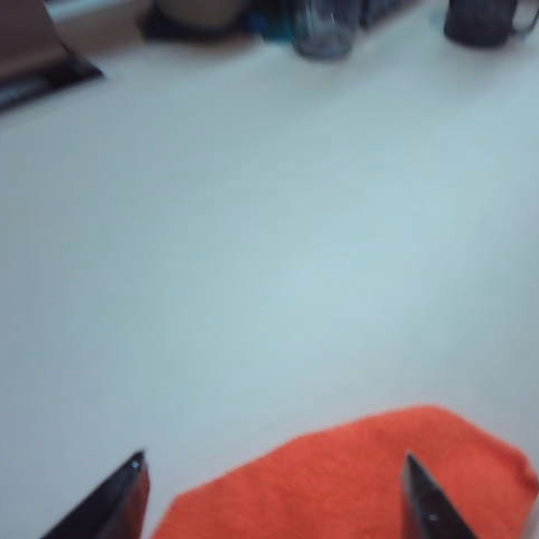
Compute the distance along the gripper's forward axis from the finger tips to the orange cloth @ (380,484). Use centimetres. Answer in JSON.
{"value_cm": 9.8}
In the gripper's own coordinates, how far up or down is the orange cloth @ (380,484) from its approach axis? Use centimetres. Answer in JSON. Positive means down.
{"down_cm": 12.6}
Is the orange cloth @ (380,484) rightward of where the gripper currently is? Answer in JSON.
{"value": true}
